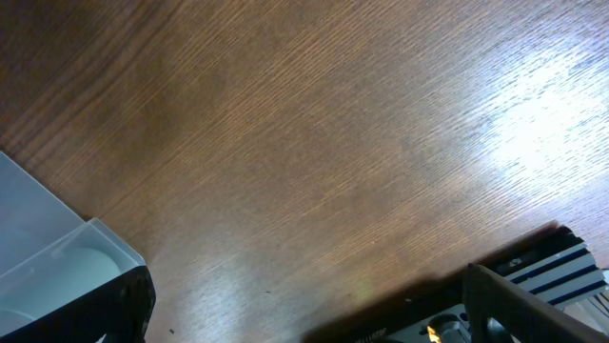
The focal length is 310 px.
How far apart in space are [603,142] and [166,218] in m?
0.36

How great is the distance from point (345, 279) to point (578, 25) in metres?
0.26

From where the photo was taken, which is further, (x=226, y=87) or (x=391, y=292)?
(x=391, y=292)

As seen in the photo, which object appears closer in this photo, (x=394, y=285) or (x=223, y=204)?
(x=223, y=204)

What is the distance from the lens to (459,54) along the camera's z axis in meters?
0.21

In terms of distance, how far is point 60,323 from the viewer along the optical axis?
0.06 metres

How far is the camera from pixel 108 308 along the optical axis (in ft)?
0.24

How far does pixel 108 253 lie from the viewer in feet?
1.01

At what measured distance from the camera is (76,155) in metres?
0.27

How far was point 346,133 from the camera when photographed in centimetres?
23.9

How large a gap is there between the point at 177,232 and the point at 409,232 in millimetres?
213

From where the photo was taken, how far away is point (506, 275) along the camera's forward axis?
0.858 feet

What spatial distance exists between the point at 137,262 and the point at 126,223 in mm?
46

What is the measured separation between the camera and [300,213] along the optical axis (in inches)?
10.68

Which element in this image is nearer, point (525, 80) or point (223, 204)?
point (525, 80)

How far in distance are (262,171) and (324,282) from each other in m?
0.13

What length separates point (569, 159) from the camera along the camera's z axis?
23.3 cm

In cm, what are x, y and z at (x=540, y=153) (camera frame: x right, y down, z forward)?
(18.2, -1.3, 23.3)

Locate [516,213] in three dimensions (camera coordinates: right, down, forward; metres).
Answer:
(0.178, 0.036, 0.255)

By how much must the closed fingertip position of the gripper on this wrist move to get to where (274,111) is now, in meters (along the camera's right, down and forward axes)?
(-0.021, -0.080, 0.142)

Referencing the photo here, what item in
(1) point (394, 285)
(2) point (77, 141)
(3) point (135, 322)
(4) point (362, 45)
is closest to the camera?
(3) point (135, 322)

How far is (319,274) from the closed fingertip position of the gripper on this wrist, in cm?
21.3

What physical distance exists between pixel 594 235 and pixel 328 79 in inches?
10.17

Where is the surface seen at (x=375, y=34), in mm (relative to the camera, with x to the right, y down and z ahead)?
(50, -92, 210)

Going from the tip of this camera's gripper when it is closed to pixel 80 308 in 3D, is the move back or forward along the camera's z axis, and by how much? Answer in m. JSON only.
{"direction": "back", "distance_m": 0.027}

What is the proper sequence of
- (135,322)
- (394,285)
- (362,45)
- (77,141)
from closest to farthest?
(135,322), (362,45), (77,141), (394,285)

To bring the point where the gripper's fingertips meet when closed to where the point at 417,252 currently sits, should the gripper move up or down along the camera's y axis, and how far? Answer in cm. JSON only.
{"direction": "down", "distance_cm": 3.9}
